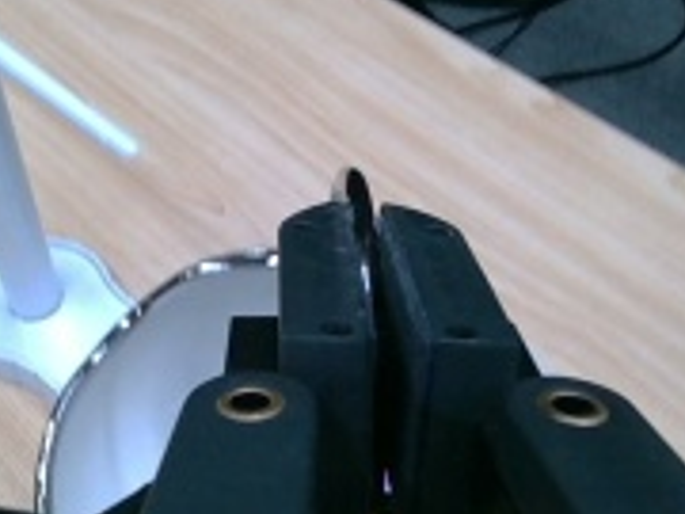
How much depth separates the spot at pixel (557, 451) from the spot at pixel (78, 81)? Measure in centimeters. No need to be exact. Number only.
34
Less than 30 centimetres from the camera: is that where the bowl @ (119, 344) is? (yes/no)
yes
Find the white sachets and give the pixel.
white sachets not found
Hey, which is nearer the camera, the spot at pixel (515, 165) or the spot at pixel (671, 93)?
spot at pixel (515, 165)
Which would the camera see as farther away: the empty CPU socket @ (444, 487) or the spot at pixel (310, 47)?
not in this picture
